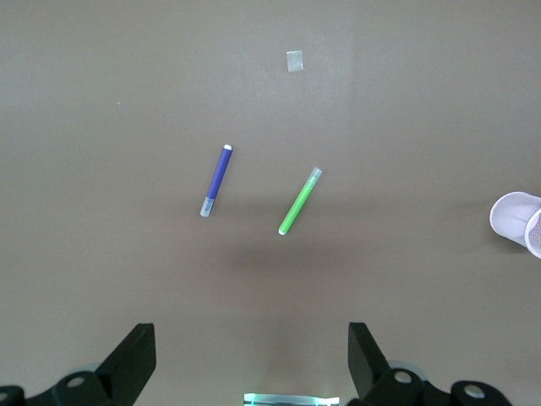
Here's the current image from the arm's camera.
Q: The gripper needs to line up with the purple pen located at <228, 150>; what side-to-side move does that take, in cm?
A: left by 6.5 cm
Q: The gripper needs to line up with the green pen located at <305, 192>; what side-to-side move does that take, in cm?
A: right by 6.4 cm
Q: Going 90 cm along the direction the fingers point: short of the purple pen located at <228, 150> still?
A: no
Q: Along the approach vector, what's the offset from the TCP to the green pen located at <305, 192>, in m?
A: 0.397 m
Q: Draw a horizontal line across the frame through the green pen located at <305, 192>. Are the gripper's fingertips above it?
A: no
